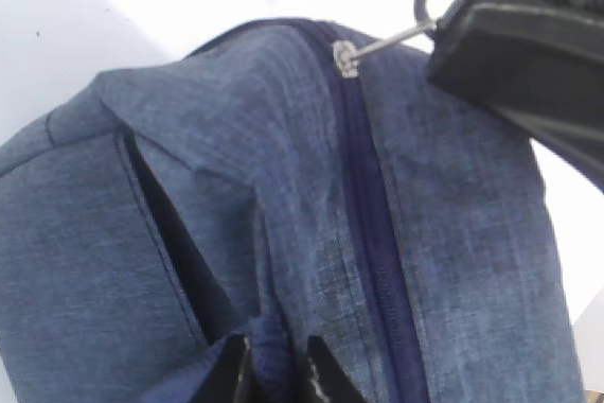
- From the wrist camera view, is the slider at (347, 56) on the gripper's left side? (yes/no)
- No.
- Quick check: fingertips to the slider at (347, 56), along the approach axis, how far (cm)? Use a full sentence.
- The approach-axis offset between the TCP and the slider at (347, 56) is 4.1 centimeters.
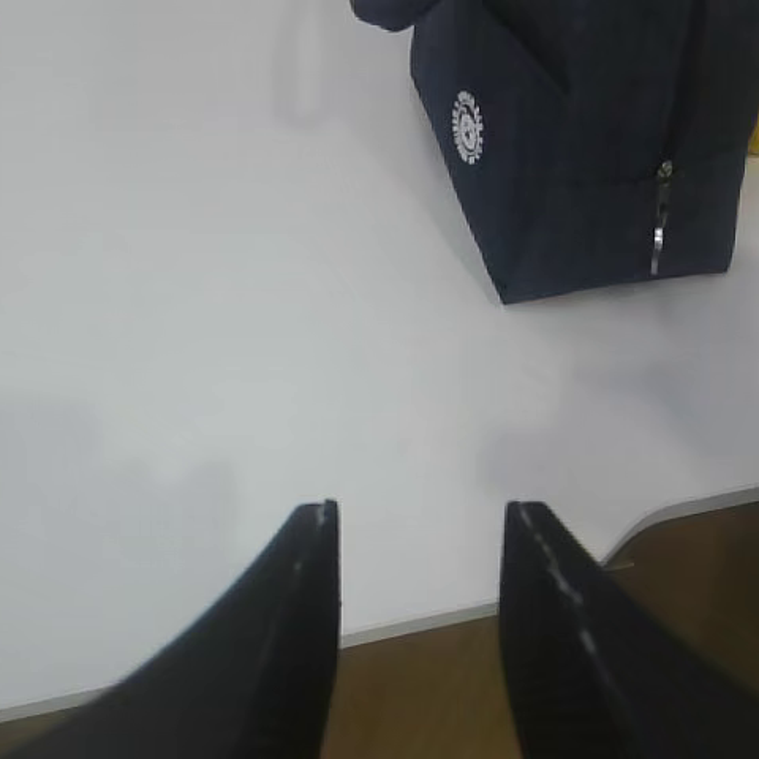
- From the wrist camera view, is the bag at (596, 128) on the gripper's left side? (yes/no)
- No.
- Quick check: fingertips to the bag at (596, 128), along the approach axis, how far (cm)? Use a full sentence.
- The approach-axis offset between the TCP and the bag at (596, 128) is 23.5 centimeters.
